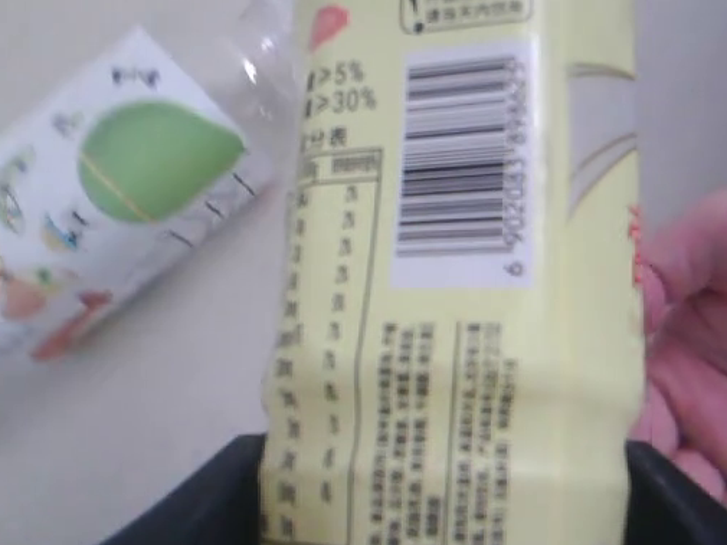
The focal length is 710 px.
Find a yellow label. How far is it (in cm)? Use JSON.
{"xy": [445, 350], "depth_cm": 8.7}
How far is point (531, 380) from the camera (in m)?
0.087
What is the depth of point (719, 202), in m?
0.175
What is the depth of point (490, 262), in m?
0.089
